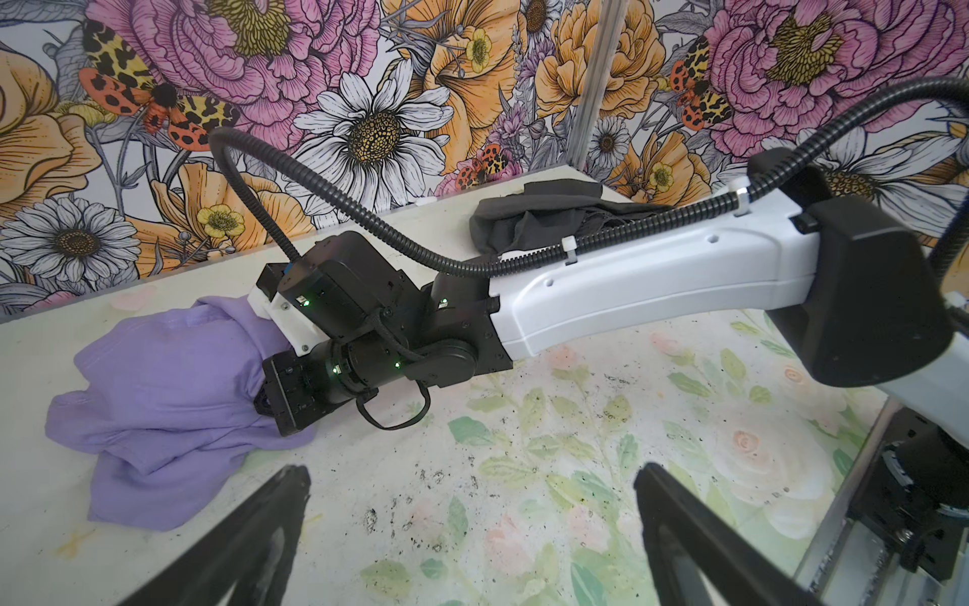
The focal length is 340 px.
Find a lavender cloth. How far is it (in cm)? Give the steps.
Position in the image: (166, 417)
Opposite edges: (118, 323), (222, 484)
Size in the image = √((222 - 118)² + (484 - 323)²) = 192 px
Actual size ≈ 19.0 cm
Distance from the camera = focal length × actual size / size in the image = 340 × 19.0 / 192 = 33.6 cm
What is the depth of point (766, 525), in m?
0.331
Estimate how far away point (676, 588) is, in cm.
8.1
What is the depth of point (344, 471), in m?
0.342
